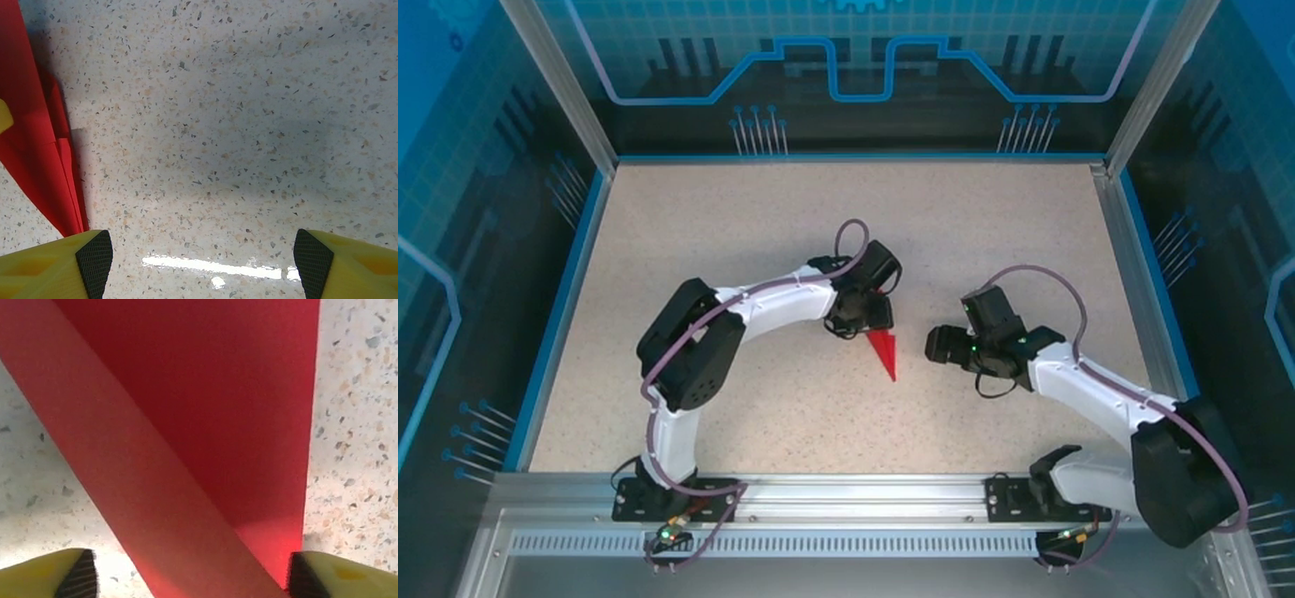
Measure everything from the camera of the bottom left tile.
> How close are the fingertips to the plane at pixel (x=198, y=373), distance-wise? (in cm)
4.7
